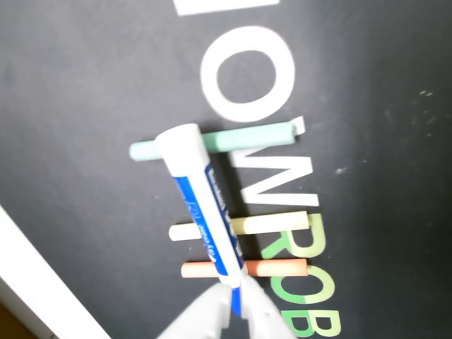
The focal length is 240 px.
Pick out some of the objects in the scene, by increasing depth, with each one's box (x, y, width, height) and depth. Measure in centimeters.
green chalk stick: [129, 122, 167, 39], 10.6 cm
yellow chalk stick: [169, 211, 140, 31], 13.0 cm
orange chalk stick: [181, 258, 127, 20], 14.5 cm

